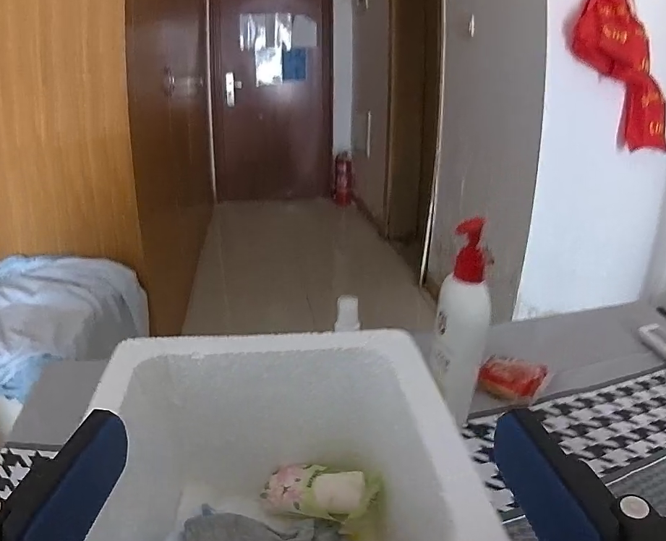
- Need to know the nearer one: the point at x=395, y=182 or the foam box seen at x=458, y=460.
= foam box seen at x=458, y=460
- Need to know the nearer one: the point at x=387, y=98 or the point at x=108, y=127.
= point at x=108, y=127
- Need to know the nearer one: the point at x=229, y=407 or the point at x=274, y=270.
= point at x=229, y=407
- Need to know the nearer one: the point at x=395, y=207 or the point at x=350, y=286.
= point at x=350, y=286
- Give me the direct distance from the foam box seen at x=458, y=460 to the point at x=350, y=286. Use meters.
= 2.17
